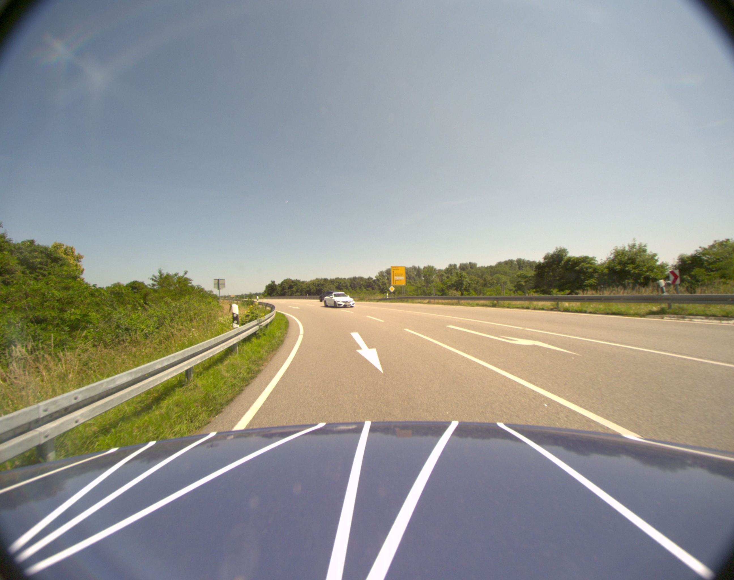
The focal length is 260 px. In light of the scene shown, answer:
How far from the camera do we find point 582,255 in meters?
28.3

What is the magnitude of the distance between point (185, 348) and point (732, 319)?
52.3ft

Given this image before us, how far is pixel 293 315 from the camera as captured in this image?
59.8 feet

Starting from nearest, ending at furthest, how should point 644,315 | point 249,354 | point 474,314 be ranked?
point 249,354 → point 644,315 → point 474,314

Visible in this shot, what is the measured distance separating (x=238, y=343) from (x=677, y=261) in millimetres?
34518

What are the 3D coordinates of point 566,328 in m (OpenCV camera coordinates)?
(6.77, 1.20, 8.81)

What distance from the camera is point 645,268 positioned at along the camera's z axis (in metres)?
23.8

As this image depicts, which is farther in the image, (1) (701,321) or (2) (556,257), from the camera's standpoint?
(2) (556,257)

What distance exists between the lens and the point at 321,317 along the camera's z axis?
54.2 ft

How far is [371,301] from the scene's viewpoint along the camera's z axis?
3339 centimetres

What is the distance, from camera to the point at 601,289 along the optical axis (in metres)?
26.3

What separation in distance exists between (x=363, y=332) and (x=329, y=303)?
15559mm

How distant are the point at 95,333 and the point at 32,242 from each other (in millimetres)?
31572

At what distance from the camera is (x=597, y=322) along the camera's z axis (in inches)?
381

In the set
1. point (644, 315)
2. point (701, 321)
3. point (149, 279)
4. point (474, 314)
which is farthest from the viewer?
point (149, 279)

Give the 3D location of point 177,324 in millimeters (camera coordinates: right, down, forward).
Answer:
(-7019, 1147, 9452)

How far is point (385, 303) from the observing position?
28586mm

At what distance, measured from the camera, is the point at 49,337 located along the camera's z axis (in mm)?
6650

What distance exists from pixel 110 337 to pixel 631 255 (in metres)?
38.1

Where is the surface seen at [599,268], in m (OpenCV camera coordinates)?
(23.90, -2.47, 26.70)

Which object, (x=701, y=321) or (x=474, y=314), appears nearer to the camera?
(x=701, y=321)

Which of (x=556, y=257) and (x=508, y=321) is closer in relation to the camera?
(x=508, y=321)

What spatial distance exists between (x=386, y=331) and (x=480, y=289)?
32996 millimetres
